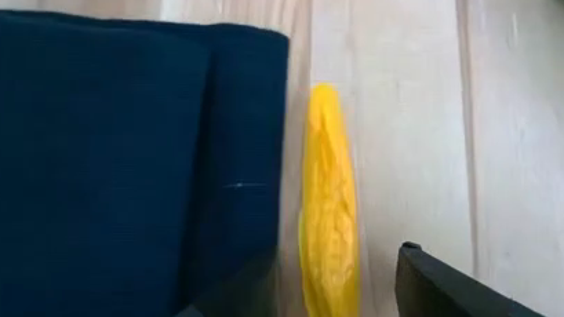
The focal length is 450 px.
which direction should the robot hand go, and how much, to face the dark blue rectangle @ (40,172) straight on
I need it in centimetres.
Left by 6.9 centimetres; up by 2.4 centimetres.

